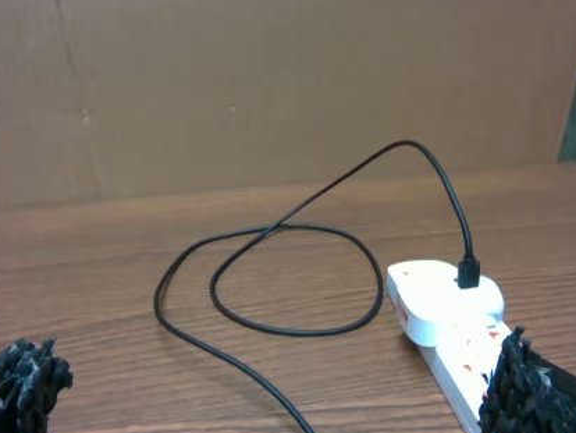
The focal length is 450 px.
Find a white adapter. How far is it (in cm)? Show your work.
Location: (448, 315)
Endpoints: (429, 364), (502, 321)
Apparent span = √((502 − 429)² + (364 − 321)²) = 85 px
Actual span ≈ 5.9 cm
Depth = focal length × actual span / apparent span = 450 × 5.9 / 85 = 31.2 cm
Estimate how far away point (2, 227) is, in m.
0.565
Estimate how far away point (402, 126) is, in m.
0.625
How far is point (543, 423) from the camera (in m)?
0.078
